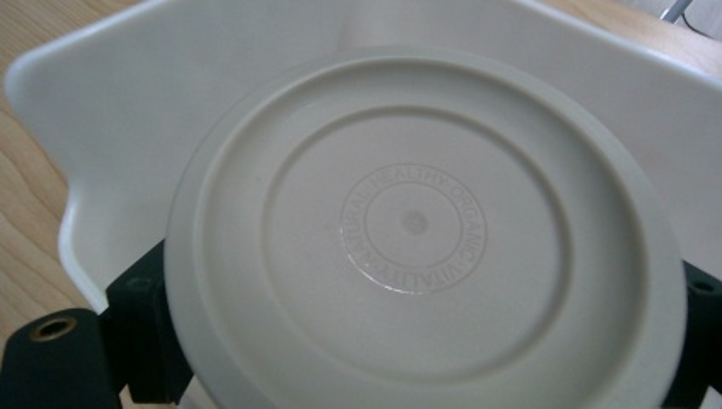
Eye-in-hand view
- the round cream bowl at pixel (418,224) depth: 7.6 centimeters
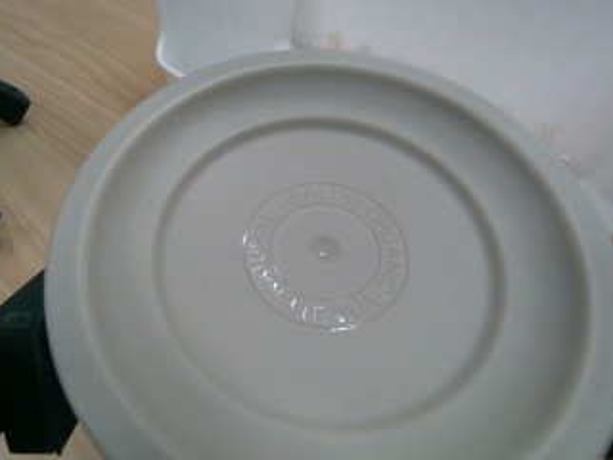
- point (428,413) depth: 6.5 centimeters
